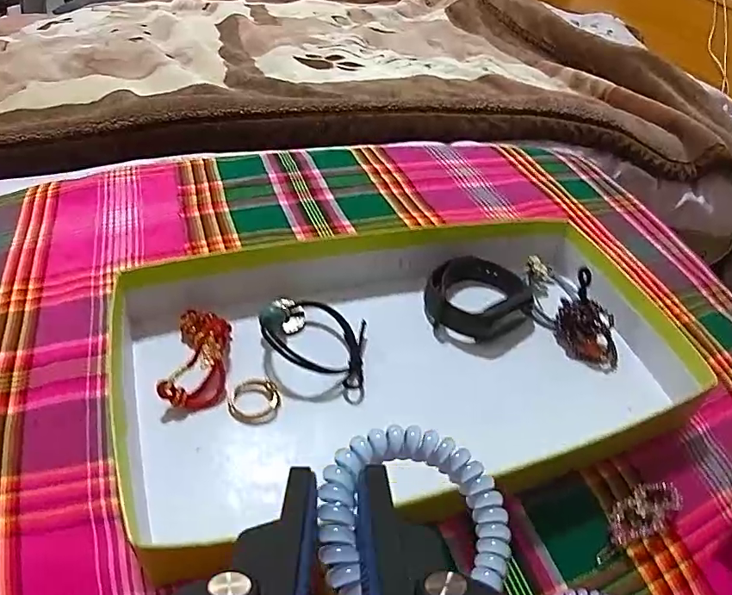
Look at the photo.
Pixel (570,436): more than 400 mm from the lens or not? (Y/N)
N
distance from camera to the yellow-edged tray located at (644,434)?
Depth: 221 mm.
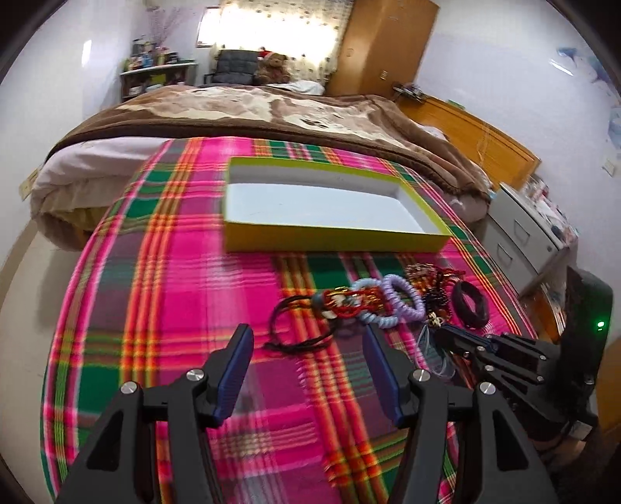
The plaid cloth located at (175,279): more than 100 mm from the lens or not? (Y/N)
Y
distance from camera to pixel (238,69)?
Depth: 1695 mm.
